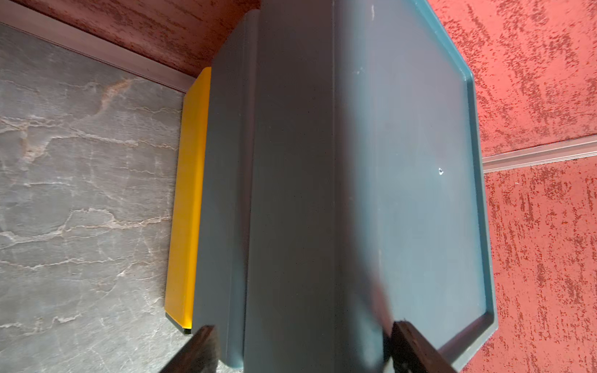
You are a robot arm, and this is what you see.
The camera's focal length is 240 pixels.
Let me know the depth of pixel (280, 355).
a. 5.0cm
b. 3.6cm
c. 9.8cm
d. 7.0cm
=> c
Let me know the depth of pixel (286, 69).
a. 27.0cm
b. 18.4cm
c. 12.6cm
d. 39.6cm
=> c
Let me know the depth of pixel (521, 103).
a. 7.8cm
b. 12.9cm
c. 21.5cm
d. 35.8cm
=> d
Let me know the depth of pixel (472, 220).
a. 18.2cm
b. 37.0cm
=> a
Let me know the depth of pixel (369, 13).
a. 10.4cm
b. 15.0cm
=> a
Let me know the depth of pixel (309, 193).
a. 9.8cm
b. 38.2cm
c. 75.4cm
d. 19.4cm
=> a
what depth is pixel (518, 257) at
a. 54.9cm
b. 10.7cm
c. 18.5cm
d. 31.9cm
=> a
